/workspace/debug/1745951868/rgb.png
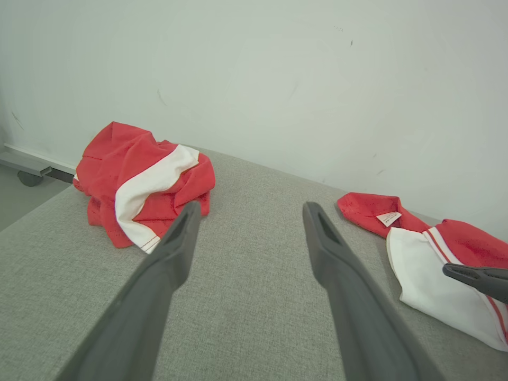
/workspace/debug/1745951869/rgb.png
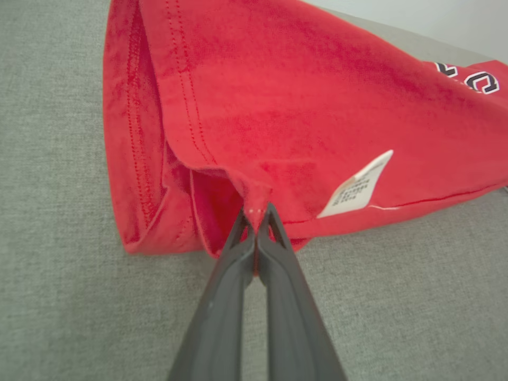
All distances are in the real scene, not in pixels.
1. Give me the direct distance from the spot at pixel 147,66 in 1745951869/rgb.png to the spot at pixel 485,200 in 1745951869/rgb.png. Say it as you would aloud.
Ten inches
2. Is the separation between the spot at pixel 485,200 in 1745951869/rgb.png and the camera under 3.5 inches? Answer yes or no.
No
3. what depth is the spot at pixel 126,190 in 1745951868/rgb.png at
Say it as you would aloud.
Nine inches
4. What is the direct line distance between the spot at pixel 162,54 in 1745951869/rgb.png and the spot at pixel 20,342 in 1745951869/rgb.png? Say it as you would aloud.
Five inches
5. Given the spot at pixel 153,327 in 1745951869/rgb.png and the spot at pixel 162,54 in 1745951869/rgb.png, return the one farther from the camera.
The spot at pixel 162,54 in 1745951869/rgb.png
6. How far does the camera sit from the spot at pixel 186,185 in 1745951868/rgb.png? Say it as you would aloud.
Eleven inches
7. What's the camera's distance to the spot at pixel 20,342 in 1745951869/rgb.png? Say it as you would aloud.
Three inches
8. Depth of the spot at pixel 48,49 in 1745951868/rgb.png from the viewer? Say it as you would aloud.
Twenty-four inches
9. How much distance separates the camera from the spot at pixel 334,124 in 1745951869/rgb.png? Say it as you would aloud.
Six inches
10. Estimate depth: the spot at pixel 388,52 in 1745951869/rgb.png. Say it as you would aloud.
Six inches
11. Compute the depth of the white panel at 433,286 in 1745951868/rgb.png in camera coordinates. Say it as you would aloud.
Eleven inches
